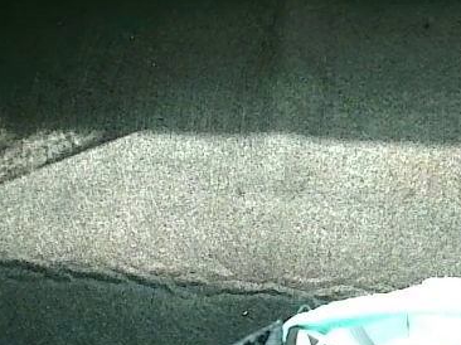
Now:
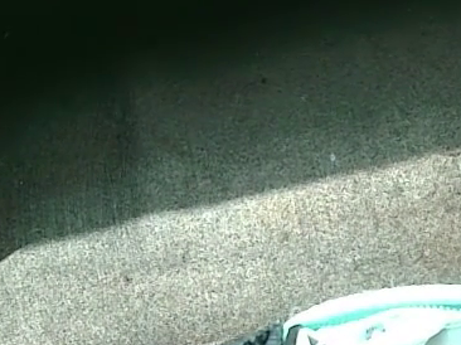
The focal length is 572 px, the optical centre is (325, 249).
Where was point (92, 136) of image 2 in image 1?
[238, 36]
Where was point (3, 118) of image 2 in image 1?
out of view
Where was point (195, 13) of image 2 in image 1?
out of view
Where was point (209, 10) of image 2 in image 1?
out of view
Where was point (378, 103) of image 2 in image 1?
out of view
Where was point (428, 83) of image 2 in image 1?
out of view
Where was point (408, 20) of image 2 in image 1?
out of view
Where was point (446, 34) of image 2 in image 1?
out of view
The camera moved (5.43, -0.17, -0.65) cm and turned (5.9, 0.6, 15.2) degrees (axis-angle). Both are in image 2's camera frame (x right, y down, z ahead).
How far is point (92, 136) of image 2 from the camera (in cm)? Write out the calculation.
Same point in image 1: (238, 36)
Lens distortion: small
With the camera's turn undone = (238, 36) rotated by (-5.9, -0.6, -15.2) degrees = (191, 130)
Disparity in x = 191 - 92 = 99 px
Pixels from centre = 191 - 325 = -134 px
Depth = (focal length × move right - pixels from centre × move ahead) / disparity = (572 × 5.43 - (-134) × (-0.65)) / 99 = (3105.96 - 87.1) / 99 = 3018.86 / 99 = 30.5 cm
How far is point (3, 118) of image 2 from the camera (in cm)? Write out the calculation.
Same point in image 1: out of view, so can't triangulate
Depth by eye ≈ 31.5 cm
